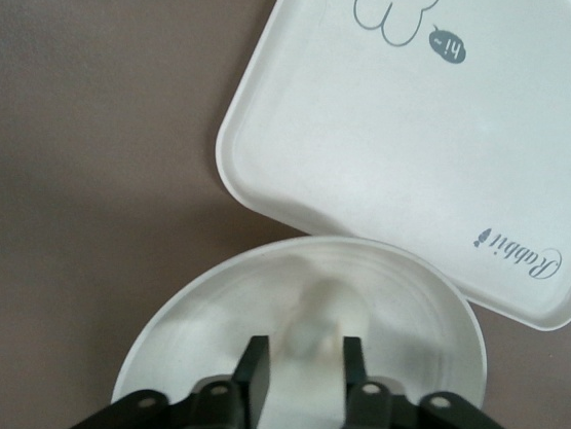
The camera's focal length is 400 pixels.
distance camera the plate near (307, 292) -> 210 millimeters
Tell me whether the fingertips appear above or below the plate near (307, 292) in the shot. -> below
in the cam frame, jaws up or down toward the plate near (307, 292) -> up
